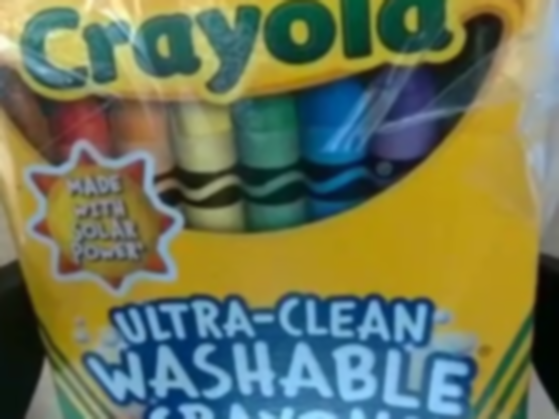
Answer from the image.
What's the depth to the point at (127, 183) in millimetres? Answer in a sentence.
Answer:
The estimated depth of the point at (127, 183) from the camera is 80 mm.
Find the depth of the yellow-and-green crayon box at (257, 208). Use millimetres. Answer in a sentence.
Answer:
From the lens, the yellow-and-green crayon box at (257, 208) is about 81 mm away.
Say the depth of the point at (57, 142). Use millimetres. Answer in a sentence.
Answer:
From the lens, the point at (57, 142) is about 79 mm away.
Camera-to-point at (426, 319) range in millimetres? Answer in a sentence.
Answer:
From where the picture was taken, the point at (426, 319) is about 86 mm away.
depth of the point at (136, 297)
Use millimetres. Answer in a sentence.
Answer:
The estimated depth of the point at (136, 297) from the camera is 86 mm.
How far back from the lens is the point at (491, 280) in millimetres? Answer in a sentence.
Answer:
The camera is separated from the point at (491, 280) by 85 mm.
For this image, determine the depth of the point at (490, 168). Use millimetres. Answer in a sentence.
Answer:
Looking through the camera, the point at (490, 168) is about 80 mm away.
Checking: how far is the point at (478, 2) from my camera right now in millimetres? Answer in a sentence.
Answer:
As far as I can tell, the point at (478, 2) is 72 mm from the camera.
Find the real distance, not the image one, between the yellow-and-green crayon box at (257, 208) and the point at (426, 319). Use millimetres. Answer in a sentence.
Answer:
The real-world distance between the yellow-and-green crayon box at (257, 208) and the point at (426, 319) is approximately 27 mm.
